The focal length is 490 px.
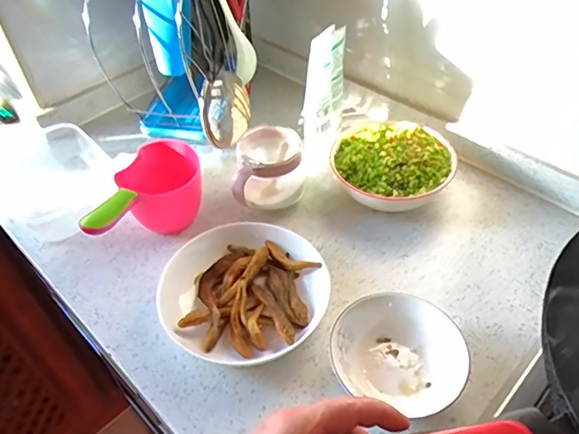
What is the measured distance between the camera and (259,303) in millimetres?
584

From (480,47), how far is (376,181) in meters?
0.234

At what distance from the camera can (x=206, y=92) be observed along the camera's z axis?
0.725 meters

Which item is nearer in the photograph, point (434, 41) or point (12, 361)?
point (434, 41)

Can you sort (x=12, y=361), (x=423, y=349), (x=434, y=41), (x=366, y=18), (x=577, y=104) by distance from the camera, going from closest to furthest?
1. (x=423, y=349)
2. (x=577, y=104)
3. (x=434, y=41)
4. (x=12, y=361)
5. (x=366, y=18)

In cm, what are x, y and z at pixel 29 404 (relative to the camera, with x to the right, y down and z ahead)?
(-54.6, 39.4, 103.1)

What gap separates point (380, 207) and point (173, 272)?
0.926ft

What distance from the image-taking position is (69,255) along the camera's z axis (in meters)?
0.674

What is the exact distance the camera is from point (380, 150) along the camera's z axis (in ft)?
2.223

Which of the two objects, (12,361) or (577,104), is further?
(12,361)

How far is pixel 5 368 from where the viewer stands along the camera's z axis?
935 millimetres

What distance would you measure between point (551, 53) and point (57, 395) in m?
1.117

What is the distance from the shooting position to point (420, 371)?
1.725ft

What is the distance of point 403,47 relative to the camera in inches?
30.24

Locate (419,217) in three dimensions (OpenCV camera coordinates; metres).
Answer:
(0.182, 0.001, 0.689)

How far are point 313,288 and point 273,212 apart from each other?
0.518 feet

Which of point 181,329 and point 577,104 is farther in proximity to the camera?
point 577,104

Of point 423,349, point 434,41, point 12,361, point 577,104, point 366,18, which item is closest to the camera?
point 423,349

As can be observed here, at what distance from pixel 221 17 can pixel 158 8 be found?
11.6 centimetres

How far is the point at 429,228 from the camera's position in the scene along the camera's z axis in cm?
67.4

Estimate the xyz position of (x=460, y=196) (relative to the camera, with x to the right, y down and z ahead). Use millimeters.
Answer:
(248, -30, 714)

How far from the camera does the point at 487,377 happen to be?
1.699ft

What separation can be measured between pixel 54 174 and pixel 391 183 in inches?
21.97
